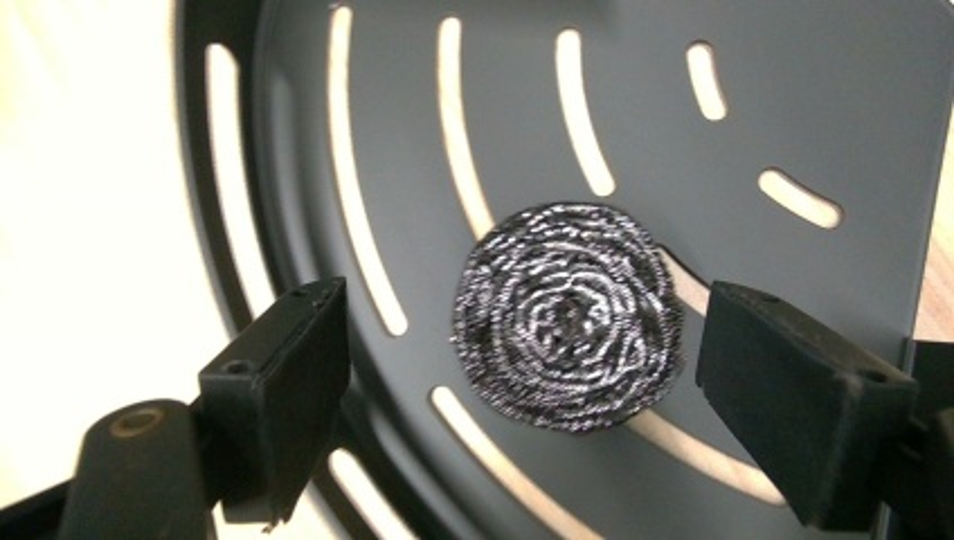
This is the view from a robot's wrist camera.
* **deeper object, the curved tray vs the steel-wool scourer:** The curved tray
* **the steel-wool scourer grip opening:** 5.5 cm
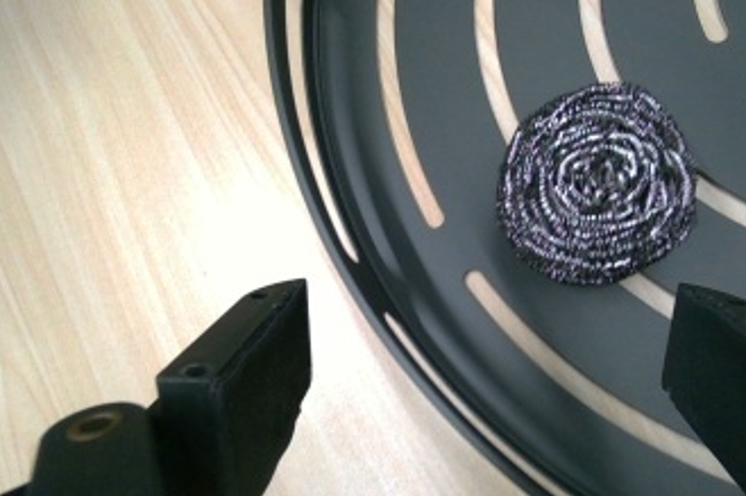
* **the round shiny scrubber grip opening:** 5.8 cm
